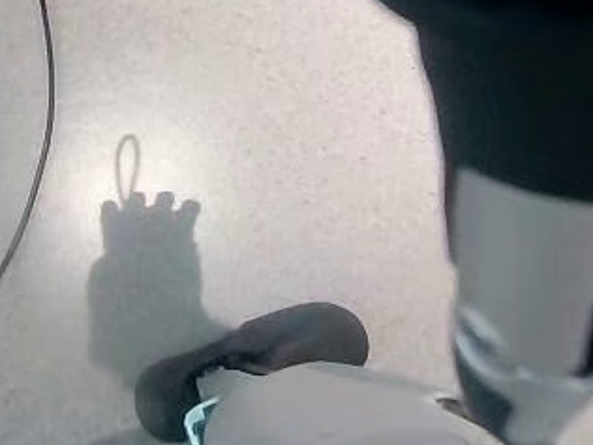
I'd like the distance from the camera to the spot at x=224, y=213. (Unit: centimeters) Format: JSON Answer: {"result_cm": 50.4}
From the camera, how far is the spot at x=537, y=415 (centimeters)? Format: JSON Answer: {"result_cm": 11.9}
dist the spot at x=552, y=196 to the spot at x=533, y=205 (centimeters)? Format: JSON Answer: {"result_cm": 0.3}
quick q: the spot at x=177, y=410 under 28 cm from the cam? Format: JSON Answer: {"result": false}
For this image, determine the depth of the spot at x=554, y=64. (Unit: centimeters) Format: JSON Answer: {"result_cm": 6.8}
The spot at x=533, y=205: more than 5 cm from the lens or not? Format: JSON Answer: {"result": true}
